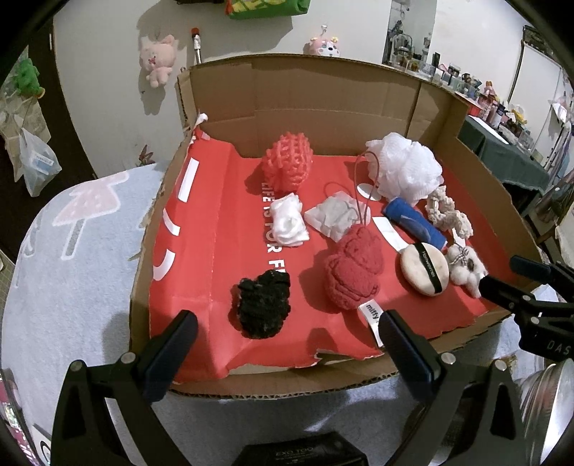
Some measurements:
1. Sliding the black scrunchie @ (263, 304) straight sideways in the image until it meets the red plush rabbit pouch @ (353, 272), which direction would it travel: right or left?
Right.
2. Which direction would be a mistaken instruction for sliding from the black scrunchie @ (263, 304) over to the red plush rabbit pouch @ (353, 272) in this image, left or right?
Left.
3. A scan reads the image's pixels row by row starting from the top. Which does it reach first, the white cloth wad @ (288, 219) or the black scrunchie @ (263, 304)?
The white cloth wad.
